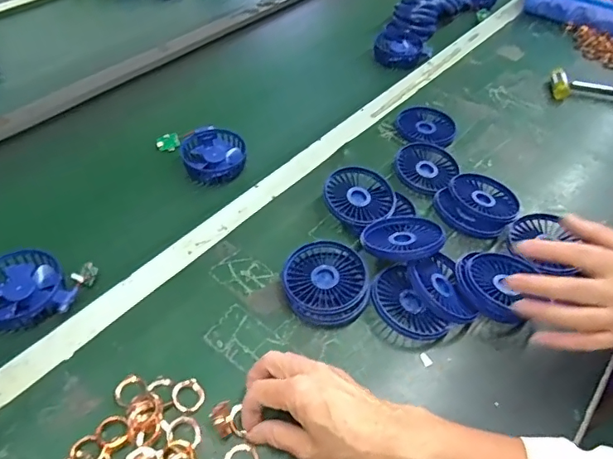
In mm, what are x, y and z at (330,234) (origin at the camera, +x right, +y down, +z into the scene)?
(29, 5, 574)

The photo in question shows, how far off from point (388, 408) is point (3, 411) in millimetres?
330

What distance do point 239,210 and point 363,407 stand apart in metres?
0.304

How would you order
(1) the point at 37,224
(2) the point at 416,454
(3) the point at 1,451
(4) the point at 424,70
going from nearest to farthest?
(2) the point at 416,454, (3) the point at 1,451, (4) the point at 424,70, (1) the point at 37,224

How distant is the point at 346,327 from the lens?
0.493 metres

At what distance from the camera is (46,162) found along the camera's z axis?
90.7 centimetres

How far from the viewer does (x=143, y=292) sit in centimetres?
51.2

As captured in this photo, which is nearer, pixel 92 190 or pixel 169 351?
pixel 169 351

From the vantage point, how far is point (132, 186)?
40.57 inches

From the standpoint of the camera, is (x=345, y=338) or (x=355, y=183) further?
(x=355, y=183)

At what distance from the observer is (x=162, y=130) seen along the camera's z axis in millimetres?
1047

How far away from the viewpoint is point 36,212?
3.031 feet

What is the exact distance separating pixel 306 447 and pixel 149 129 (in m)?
0.817

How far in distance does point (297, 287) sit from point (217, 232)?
133mm

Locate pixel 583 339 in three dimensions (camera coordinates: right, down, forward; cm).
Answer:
(23.1, 9.1, 40.7)

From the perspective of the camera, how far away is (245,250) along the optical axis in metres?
0.549

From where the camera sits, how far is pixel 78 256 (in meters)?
0.989

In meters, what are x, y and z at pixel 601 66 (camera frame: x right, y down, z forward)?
(0.539, -0.297, 0.887)

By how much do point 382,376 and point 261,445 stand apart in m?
0.131

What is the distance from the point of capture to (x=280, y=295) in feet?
1.679

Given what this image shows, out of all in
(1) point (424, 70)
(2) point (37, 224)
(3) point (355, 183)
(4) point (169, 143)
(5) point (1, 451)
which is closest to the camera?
(5) point (1, 451)

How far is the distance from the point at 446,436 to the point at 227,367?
0.203 m

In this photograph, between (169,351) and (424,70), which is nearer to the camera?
(169,351)
